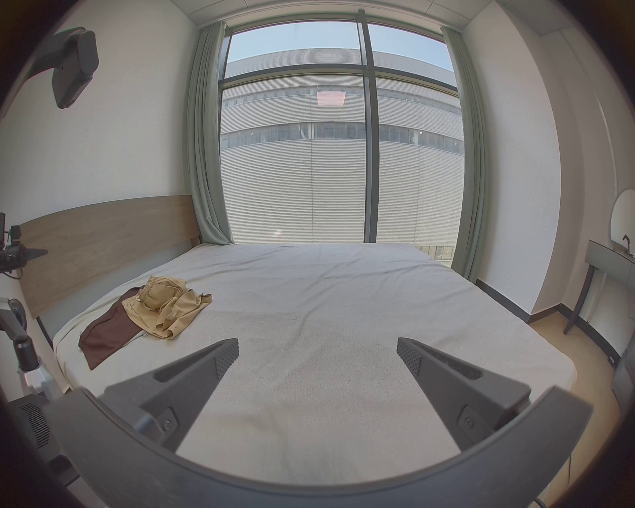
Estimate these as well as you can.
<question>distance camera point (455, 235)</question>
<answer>142.1 centimetres</answer>
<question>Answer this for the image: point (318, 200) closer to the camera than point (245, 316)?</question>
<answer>No</answer>
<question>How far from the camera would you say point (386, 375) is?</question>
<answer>31.6 centimetres</answer>
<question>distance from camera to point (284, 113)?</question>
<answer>126.6 centimetres</answer>
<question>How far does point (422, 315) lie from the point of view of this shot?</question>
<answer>50.4 centimetres</answer>
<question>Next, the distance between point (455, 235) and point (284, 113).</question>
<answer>200.0 centimetres</answer>
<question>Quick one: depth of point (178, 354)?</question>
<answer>35.2 centimetres</answer>
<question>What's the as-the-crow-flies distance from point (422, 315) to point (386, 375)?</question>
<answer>28.3 centimetres</answer>
